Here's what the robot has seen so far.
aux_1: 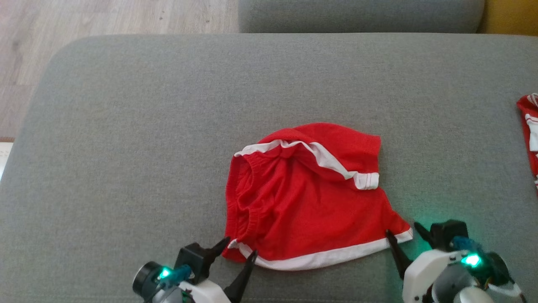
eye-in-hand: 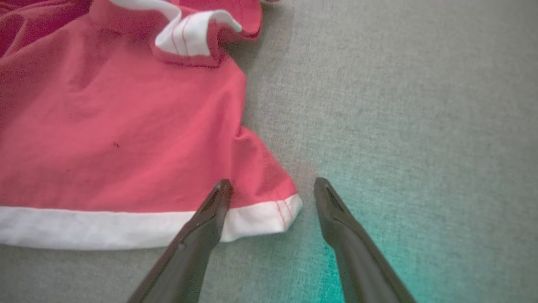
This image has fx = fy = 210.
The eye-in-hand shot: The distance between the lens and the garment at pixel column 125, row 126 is 100mm.
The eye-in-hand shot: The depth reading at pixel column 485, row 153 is 105mm.
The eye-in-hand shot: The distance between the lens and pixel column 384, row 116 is 116mm.
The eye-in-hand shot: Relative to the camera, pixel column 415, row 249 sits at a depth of 94mm.
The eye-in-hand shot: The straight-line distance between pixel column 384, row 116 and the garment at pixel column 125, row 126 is 136mm.
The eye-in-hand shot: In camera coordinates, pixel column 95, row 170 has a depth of 99mm.
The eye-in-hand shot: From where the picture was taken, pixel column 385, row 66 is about 128mm away.
